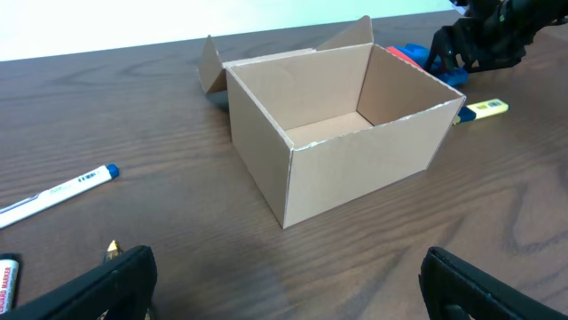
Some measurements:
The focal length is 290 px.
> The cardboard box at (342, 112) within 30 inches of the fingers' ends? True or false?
True
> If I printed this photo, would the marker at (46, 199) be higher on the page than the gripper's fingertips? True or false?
True
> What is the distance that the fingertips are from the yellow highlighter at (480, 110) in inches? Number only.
17.3
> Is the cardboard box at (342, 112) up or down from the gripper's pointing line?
down
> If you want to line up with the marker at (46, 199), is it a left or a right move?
left
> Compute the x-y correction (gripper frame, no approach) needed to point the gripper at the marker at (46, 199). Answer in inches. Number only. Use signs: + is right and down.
-8.6, 3.0
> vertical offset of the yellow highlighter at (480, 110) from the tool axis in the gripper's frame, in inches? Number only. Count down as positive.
1.8
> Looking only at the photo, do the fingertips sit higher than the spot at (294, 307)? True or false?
True
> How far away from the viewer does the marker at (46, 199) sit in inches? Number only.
10.3
